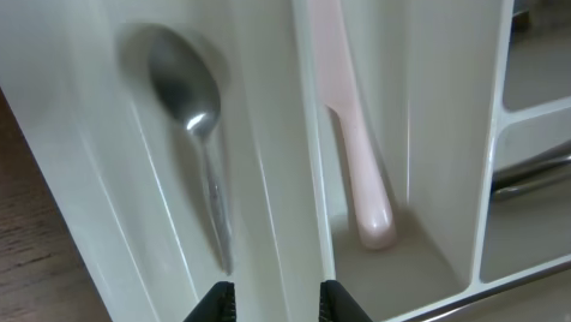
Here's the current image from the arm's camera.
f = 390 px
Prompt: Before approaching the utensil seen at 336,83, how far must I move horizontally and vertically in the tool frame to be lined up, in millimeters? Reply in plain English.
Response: The alignment correction needed for the utensil seen at 336,83 in the gripper's frame is 27 mm to the right and 24 mm up.

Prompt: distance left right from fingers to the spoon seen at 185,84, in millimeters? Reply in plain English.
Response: Measured left/right from the fingertips, the spoon seen at 185,84 sits 40 mm to the left.

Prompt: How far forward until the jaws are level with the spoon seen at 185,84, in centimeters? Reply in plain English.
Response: The approach depth from the fingertips to the spoon seen at 185,84 is about 9.1 cm.

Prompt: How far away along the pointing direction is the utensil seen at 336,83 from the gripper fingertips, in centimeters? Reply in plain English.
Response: Measured along the approach axis, the fingertips are short of the utensil seen at 336,83 by 11.3 cm.

